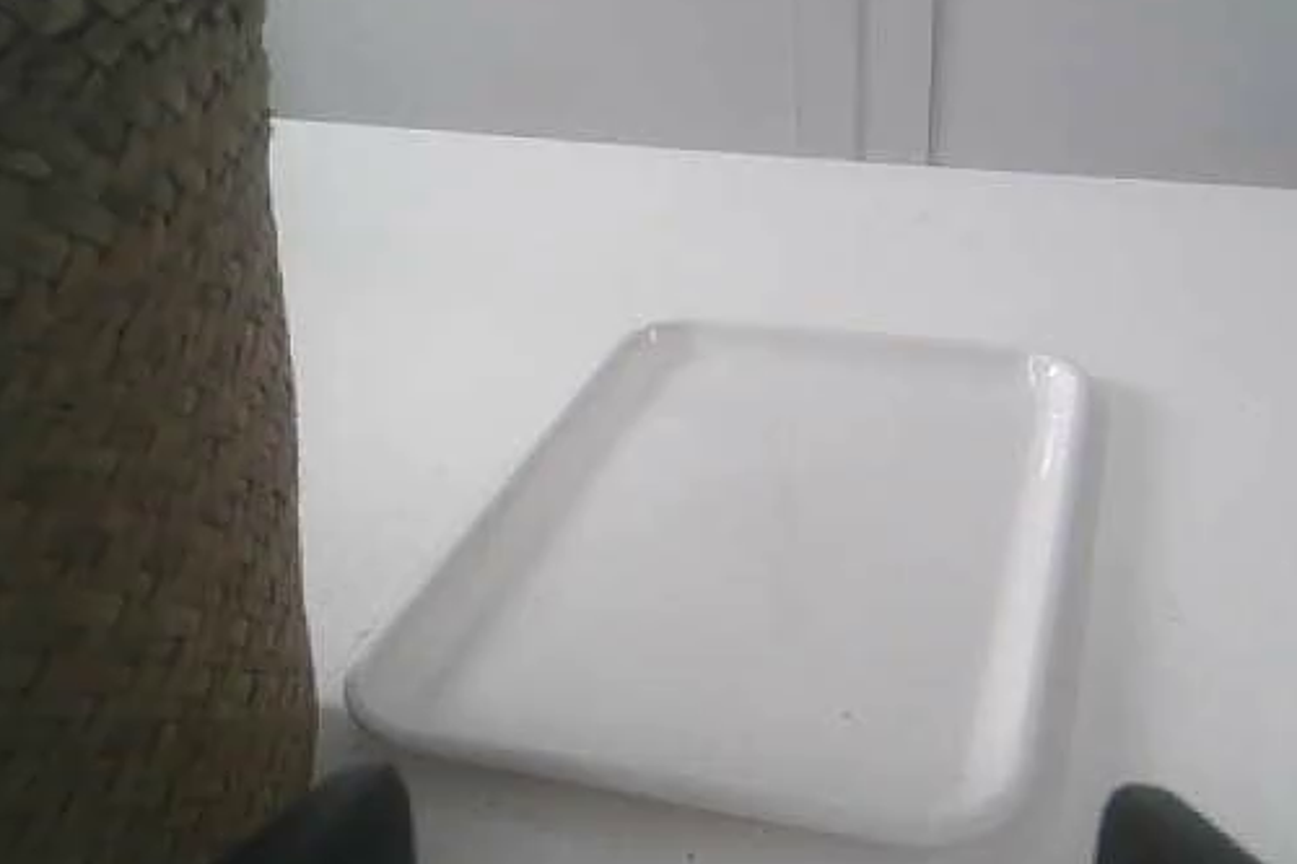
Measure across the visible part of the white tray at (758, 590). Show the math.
Physical span ≈ 19.8 cm
Opposite edges: (478, 521), (1057, 612)
Span in pixels = sqrt((1057 - 478)^2 + (612 - 521)^2) = 586 px
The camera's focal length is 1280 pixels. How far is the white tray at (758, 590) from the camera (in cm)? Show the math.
Depth = focal length * physical span / span in pixels = 1280 * 19.8 / 586 = 43.2 cm
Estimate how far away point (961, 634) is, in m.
0.38
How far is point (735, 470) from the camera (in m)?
0.46
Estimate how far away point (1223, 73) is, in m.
0.62
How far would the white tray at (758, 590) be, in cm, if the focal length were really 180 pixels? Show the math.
Depth = focal length * physical span / span in pixels = 180 * 19.8 / 586 = 6.1 cm
